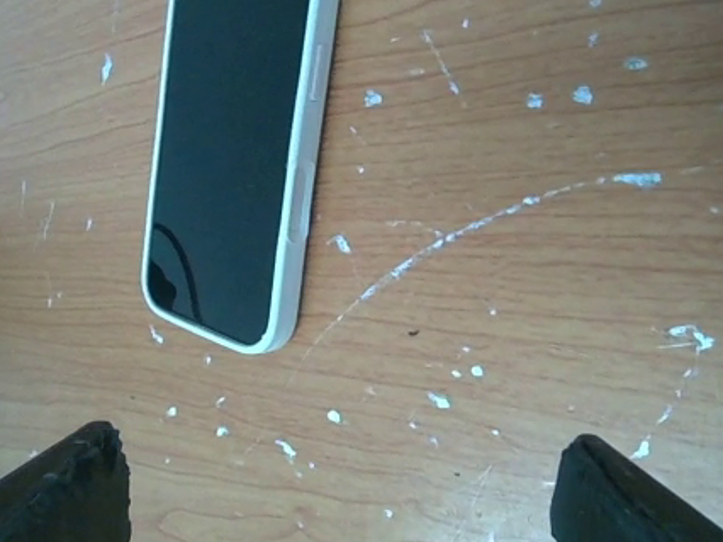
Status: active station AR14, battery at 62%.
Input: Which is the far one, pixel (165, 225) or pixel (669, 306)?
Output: Pixel (165, 225).
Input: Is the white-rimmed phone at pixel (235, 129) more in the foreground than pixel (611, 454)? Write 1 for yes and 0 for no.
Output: 0
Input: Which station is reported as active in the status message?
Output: AR14
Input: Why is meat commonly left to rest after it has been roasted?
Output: Resting allows the juices to redistribute, so that the meat remains moist when it is carved.
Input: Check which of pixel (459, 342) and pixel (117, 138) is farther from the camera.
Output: It's pixel (117, 138).
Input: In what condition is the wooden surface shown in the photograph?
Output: Scratched and chipped
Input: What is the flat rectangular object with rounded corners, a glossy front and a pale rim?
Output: A smartphone
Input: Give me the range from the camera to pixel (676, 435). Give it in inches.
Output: Around 6.1 inches.
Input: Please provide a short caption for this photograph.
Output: Smartphone on a worn wooden surface
